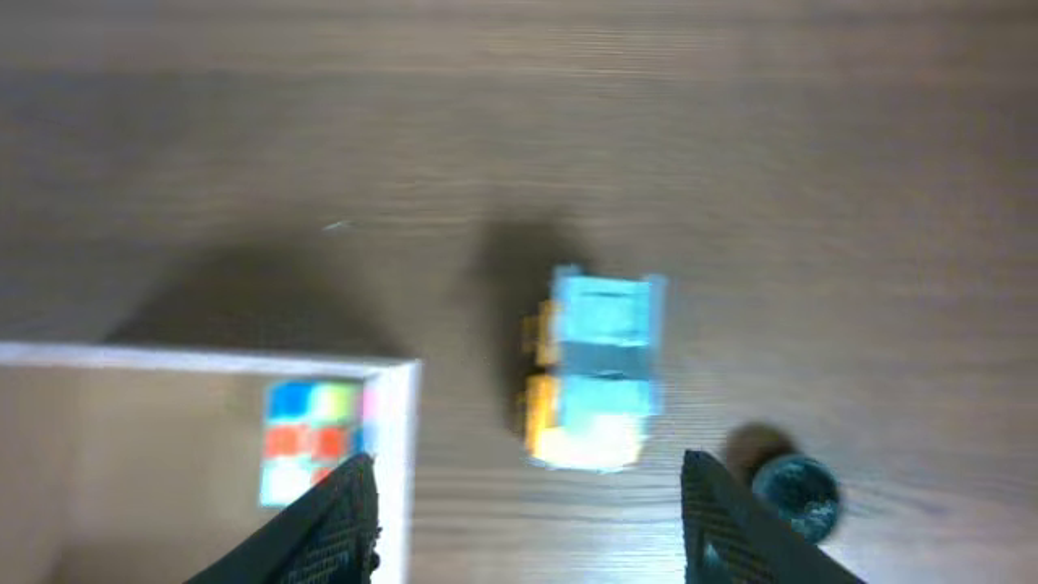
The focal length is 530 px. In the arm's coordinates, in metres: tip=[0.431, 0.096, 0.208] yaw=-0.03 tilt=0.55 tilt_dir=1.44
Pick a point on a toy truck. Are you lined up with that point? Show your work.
Toy truck: pixel (589, 399)
Where the gripper would land: (491, 393)
Error right in the image ≈ 0.044 m
Error up in the image ≈ 0.002 m
Image right, in the arm's axes = (cos(yaw), sin(yaw)) = (cos(-0.03), sin(-0.03)) = (1.000, -0.030)
Image up, in the arm's axes = (-sin(yaw), cos(yaw)) = (0.030, 1.000)
Move = error right × image right + error up × image up = 0.044 × (1.000, -0.030) + 0.002 × (0.030, 1.000) = (0.044, 0.001) m
New position = tip + move = (0.431, 0.096) + (0.044, 0.001) = (0.475, 0.097) m
Length of the move = √(0.044² + 0.001²) = 0.044 m
Lined up (within 0.02 m)? 0.044 ≥ 0.02, so no
